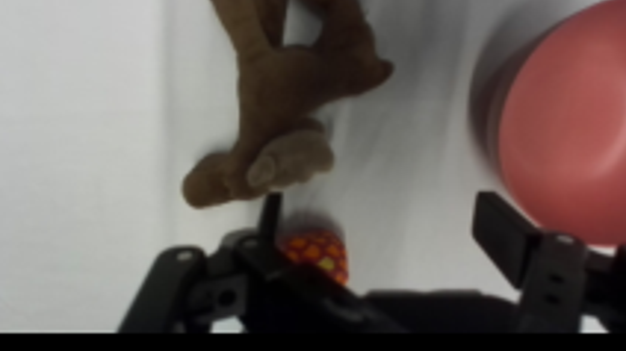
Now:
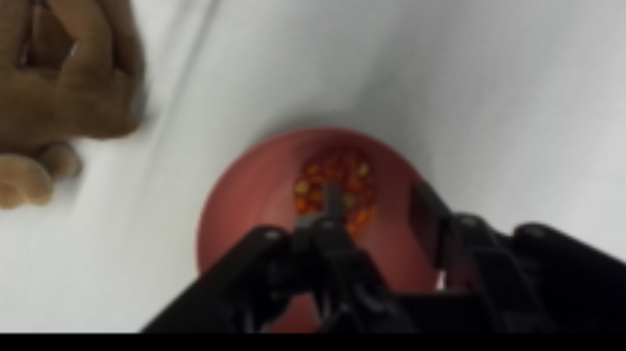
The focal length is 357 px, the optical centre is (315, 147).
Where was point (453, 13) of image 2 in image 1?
out of view
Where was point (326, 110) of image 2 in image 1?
[554, 0]
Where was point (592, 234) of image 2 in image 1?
out of view
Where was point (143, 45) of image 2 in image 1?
out of view
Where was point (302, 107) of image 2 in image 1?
[528, 5]
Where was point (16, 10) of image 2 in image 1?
out of view
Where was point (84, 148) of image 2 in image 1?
[323, 114]
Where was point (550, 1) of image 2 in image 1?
out of view
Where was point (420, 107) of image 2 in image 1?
out of view
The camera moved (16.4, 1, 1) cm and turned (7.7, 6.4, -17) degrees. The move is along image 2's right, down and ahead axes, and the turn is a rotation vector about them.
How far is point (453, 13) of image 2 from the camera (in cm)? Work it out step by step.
Same point in image 1: out of view, so can't triangulate
Estimated depth ~ 29.4 cm
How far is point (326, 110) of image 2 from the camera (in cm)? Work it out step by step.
Same point in image 1: (554, 0)
Lens distortion: small
Without the rotation = (554, 0) rotated by (-7.7, -6.4, 17) degrees = (516, 123)
Disparity in x = 516 - 326 = 190 px
Pixels from centre = 516 - 315 = 201 px
Depth = (focal length * move right - pixels from centre * move ahead) / disparity = (357 * 16.4 - 201 * 1) / 190 = (5854.8 - 201) / 190 = 5653.8 / 190 = 29.8 cm
